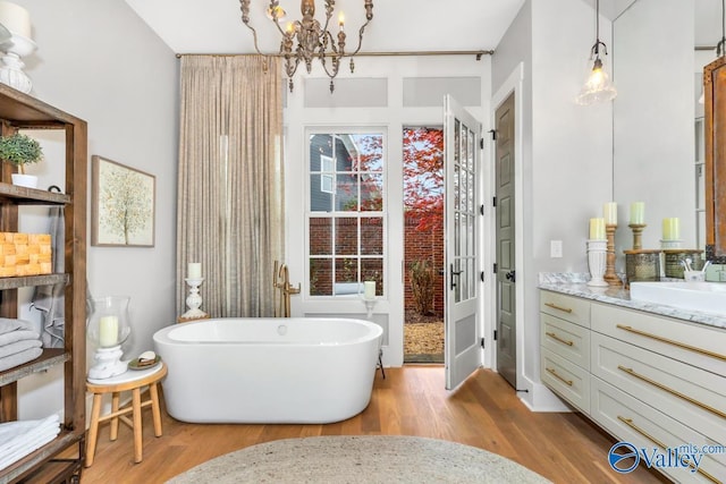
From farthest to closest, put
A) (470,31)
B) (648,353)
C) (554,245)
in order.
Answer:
(470,31) → (554,245) → (648,353)

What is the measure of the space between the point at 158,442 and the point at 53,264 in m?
1.15

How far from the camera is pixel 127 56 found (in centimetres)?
267

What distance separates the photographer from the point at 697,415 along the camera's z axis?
54.8 inches

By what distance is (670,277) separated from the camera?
7.07 feet

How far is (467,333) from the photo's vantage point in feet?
10.3

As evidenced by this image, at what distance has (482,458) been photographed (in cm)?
196

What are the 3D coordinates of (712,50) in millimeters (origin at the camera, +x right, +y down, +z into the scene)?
(1816, -995, 1916)

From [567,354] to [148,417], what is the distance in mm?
2723

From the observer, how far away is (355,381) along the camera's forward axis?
7.73 feet

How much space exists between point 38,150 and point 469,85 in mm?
3204

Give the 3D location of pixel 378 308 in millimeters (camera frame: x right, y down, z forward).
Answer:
(144, 630, 3475)

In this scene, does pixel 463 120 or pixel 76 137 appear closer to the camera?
pixel 76 137

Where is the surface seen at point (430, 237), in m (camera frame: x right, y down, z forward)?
(1.00, -0.07, 5.48)

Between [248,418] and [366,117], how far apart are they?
265 centimetres

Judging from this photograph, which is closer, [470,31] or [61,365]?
[61,365]

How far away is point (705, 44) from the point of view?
6.42 ft

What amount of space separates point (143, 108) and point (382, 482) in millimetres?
3041

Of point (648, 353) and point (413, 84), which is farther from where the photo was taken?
point (413, 84)

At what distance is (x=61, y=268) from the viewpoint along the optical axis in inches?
75.5

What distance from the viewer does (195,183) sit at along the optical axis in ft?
10.7

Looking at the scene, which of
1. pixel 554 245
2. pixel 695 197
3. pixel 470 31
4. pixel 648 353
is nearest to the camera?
pixel 648 353

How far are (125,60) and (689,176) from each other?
145 inches
